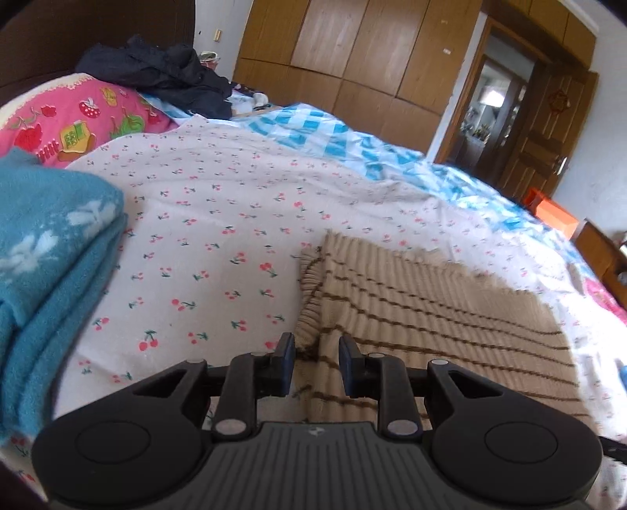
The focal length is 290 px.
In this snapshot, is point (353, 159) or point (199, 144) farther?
point (353, 159)

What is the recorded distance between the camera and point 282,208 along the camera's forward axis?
1.215ft

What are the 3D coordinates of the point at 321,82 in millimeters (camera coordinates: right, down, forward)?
(41, -1415, 1841)

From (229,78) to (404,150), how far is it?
160.8 cm

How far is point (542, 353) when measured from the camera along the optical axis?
25.6cm

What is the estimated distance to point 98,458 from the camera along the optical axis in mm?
39

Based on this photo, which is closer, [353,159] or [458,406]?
[458,406]

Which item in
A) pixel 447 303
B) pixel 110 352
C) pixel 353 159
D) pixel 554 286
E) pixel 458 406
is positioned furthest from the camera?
pixel 353 159

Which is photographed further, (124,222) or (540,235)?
(540,235)

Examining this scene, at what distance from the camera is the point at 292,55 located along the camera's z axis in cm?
172.8

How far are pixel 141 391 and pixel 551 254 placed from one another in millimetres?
896

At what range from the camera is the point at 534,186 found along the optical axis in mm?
2081

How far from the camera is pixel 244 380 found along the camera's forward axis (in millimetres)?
80

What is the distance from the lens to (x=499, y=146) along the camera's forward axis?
304.3 cm

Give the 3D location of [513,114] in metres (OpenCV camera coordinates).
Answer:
(2.774, -2.231, 2.965)

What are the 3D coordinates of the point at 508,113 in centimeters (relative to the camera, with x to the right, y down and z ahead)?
(278.2, -229.8, 308.1)

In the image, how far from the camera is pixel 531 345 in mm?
260

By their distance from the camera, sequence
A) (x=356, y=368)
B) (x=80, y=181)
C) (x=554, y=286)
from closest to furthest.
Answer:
(x=356, y=368)
(x=80, y=181)
(x=554, y=286)

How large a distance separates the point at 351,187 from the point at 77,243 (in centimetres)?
46.1

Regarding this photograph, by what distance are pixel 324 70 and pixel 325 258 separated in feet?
6.938

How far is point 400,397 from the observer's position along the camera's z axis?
2.84 inches

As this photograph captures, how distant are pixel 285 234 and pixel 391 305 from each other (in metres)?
0.139

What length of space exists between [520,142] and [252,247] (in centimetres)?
323.1
